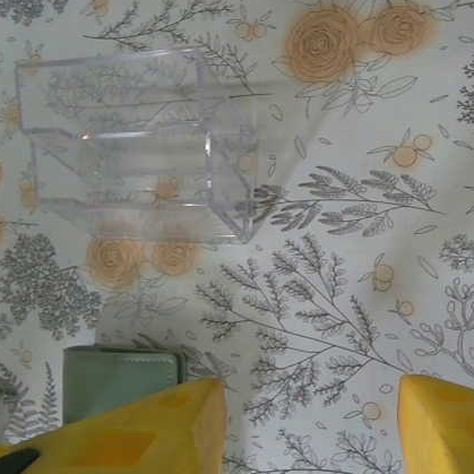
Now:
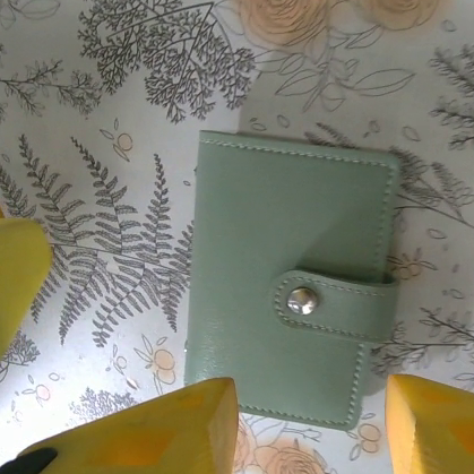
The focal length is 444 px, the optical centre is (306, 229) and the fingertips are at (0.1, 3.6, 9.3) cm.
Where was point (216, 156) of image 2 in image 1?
[72, 364]
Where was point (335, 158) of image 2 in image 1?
[136, 360]
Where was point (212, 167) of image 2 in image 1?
[70, 372]
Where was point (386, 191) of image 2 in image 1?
[169, 377]
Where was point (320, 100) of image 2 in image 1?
[139, 319]
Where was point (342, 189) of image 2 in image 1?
[142, 379]
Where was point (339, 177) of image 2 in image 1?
[141, 371]
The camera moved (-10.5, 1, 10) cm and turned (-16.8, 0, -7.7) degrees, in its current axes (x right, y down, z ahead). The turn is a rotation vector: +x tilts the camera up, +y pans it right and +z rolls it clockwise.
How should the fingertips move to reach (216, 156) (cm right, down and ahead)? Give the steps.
In image 1: (72, 364)
Lens distortion: small
With the camera's turn undone = (72, 364) rotated by (16.8, 0, 7.7) degrees = (73, 199)
Parallax in x = 73 - 216 = -143 px
Pixels from centre = 73 - 306 = -233 px
Depth = (focal length * move right - pixels from centre * move ahead) / parallax = (444 * (-10.5) - (-233) * 10) / (-143) = (-4662 - (-2330)) / (-143) = -2332 / (-143) = 16.3 cm
Right of the camera = (x - centre x) * depth / focal length = (216 - 306) * 16.3 / 444 = -3.3 cm
Down from the camera = (y - centre y) * depth / focal length = (156 - 229) * 16.3 / 444 = -2.7 cm
From the fingertips = (right, down, depth) - fingertips = (-3.3, -2.7, 16.3) - (0.1, 3.6, 9.3) = (-3.4, -6.3, 7.0) cm
If I closed now, would that point be between the fingertips? no
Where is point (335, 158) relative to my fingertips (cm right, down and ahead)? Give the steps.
In image 1: (136, 360)
Lens distortion: small
With the camera's turn undone = (136, 360) rotated by (16.8, 0, 7.7) degrees = (135, 204)
Parallax in x = 135 - 335 = -200 px
Pixels from centre = 135 - 306 = -171 px
Depth = (focal length * move right - pixels from centre * move ahead) / parallax = (444 * (-10.5) - (-171) * 10) / (-200) = (-4662 - (-1710)) / (-200) = -2952 / (-200) = 14.8 cm
Right of the camera = (x - centre x) * depth / focal length = (335 - 306) * 14.8 / 444 = 1.0 cm
Down from the camera = (y - centre y) * depth / focal length = (158 - 229) * 14.8 / 444 = -2.4 cm
From the fingertips = (right, down, depth) - fingertips = (1.0, -2.4, 14.8) - (0.1, 3.6, 9.3) = (0.9, -6.0, 5.5) cm
If I closed now, would that point be between the fingertips? no
